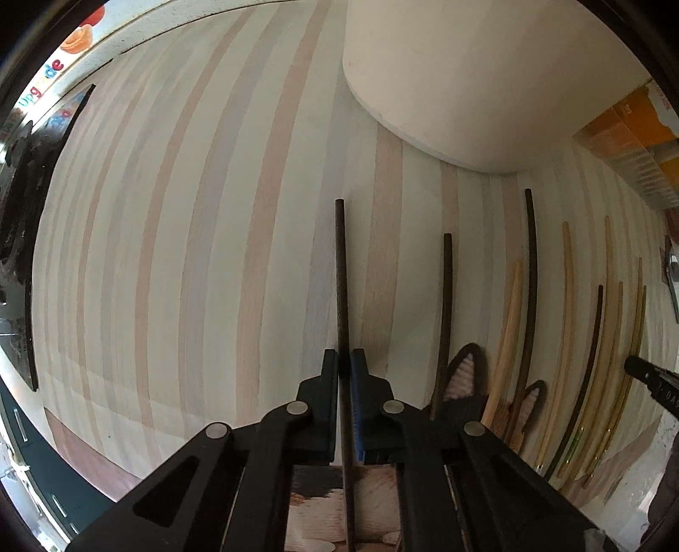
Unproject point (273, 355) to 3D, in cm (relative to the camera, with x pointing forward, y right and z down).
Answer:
(12.7, -3.5, 3.4)

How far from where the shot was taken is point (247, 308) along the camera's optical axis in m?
0.13

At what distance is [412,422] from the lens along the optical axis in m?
0.07

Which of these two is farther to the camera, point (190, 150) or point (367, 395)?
point (190, 150)

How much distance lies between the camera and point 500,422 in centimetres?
12.7

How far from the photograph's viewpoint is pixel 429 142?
0.12 meters

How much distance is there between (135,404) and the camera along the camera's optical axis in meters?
0.12

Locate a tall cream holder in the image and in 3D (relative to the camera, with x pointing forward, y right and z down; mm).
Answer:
(466, 85), at (74, 51, -84)

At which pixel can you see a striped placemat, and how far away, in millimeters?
(190, 254), 128 millimeters

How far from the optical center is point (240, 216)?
12.9 centimetres

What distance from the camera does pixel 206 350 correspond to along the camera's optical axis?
0.13 meters

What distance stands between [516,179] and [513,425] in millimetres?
162

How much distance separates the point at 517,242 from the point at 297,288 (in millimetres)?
133

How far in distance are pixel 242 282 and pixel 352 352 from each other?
0.07 meters

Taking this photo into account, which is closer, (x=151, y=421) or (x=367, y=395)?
(x=367, y=395)

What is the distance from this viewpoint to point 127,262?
0.13 meters

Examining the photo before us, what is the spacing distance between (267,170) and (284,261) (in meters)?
0.05

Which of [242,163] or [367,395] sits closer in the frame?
[367,395]

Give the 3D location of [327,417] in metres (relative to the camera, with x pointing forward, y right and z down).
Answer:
(0.076, -0.005, 0.041)
